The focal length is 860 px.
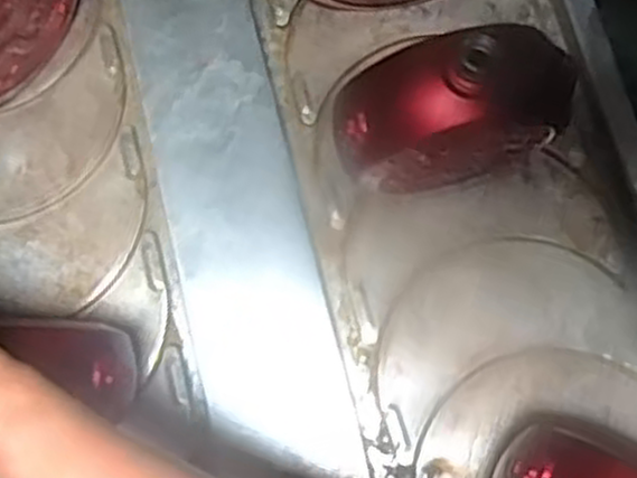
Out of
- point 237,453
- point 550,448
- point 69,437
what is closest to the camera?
point 69,437

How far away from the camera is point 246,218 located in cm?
56.5

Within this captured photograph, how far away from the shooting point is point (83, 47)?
589mm

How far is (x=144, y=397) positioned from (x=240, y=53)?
9.18 inches

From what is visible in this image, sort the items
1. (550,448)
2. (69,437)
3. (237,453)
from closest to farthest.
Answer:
(69,437) → (550,448) → (237,453)

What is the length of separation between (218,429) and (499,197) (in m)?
0.236

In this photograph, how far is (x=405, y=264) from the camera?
22.08 inches

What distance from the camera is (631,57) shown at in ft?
4.524

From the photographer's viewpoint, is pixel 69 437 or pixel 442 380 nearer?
pixel 69 437

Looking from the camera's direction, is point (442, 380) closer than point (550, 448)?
No

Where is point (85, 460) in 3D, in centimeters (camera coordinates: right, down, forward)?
(-8.7, 8.3, 32.7)

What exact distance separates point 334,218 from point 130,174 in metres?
0.138

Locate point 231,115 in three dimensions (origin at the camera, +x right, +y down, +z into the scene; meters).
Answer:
(-0.057, -0.081, 0.566)

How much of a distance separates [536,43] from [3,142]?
353mm

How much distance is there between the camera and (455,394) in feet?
1.772

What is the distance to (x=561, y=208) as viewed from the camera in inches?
22.04

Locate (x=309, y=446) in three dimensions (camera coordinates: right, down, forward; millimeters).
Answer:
(-5, 126, 522)

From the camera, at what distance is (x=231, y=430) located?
52.1 cm

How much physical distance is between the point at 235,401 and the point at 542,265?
21.5 cm

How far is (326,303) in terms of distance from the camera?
0.561 meters

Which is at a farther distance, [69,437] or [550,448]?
[550,448]

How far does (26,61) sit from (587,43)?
0.372 m

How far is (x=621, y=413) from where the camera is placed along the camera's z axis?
53.0cm
